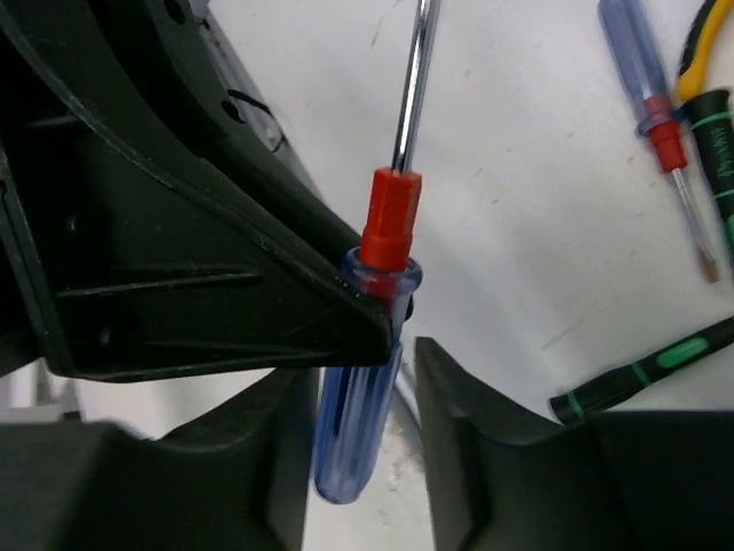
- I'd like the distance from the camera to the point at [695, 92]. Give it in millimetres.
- ~209 millimetres.
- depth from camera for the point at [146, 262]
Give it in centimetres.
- ~10.6 centimetres.
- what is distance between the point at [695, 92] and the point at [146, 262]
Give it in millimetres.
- ~244 millimetres.
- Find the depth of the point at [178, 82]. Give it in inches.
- ~4.4 inches.
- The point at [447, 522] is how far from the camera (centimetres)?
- ~8.8 centimetres.
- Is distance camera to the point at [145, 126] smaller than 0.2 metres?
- Yes.
